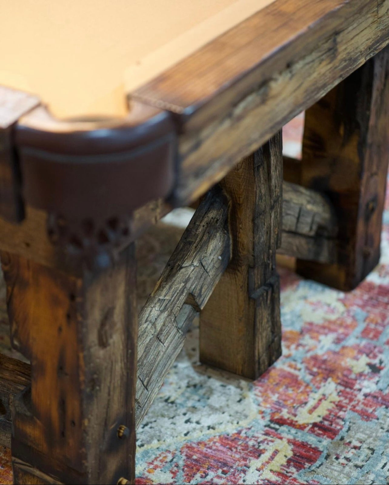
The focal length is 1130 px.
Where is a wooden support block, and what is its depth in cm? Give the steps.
Pixel: (248, 270)
Edge pixels: (236, 372), (279, 132)
Size in pixels = √((279 - 236)² + (372 - 132)²) = 244 px
True size ≈ 47.0 cm
Distance = focal length × true size / size in pixels = 1130 × 47.0 / 244 = 217.7 cm
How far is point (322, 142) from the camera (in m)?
2.441
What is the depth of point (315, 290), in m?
2.561
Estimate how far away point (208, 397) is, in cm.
219.3
